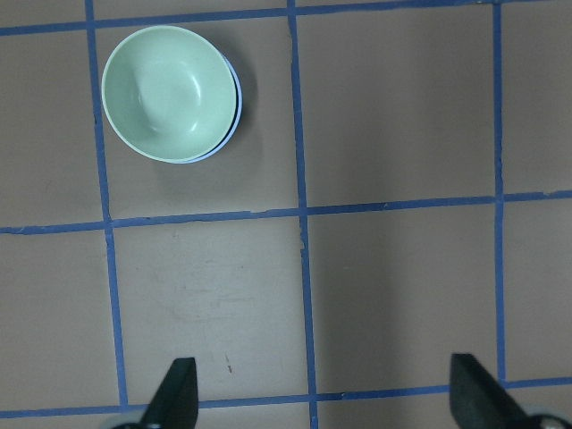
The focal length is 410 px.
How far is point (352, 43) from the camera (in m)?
0.50
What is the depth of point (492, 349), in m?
0.53
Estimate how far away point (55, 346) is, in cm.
52.6
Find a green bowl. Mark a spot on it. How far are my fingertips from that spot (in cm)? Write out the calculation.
Where the fingertips would meet: at (320, 364), depth ≈ 16.0 cm
Green bowl: at (167, 82), depth ≈ 48.4 cm
Forward = object depth - fingertip depth = 48.4 - 16.0 = 32.4 cm
Right of the fingertips ≈ -15.3 cm
Down from the fingertips ≈ -21.3 cm
Distance = sqrt(forward^2 + right^2 + down^2) = sqrt(32.4^2 + (-15.3)^2 + (-21.3)^2) = 41.7 cm
